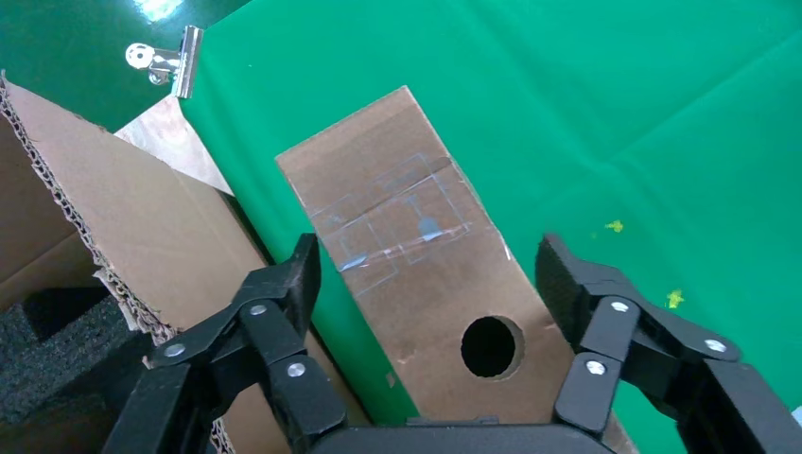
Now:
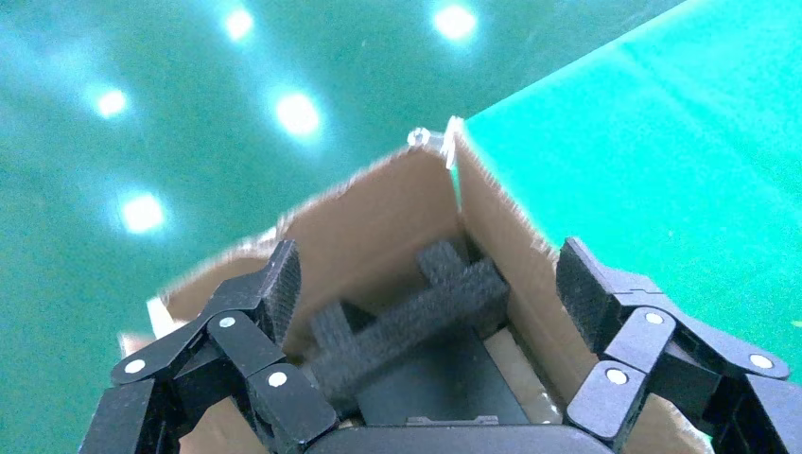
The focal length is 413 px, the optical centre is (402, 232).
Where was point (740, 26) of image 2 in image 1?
out of view
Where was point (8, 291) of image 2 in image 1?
out of view
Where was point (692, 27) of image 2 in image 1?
out of view
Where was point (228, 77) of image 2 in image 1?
out of view
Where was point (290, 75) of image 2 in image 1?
out of view
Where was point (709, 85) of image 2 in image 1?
out of view
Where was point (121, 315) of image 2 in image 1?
out of view
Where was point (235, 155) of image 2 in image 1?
out of view
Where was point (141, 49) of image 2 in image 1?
out of view
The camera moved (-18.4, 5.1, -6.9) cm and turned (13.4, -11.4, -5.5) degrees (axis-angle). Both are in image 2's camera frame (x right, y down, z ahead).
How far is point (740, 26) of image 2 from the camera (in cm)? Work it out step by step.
Match in image 1: out of view, so can't triangulate
Depth ≈ 48.5 cm
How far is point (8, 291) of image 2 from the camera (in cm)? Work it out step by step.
Match in image 1: out of view, so can't triangulate
Depth ≈ 54.5 cm
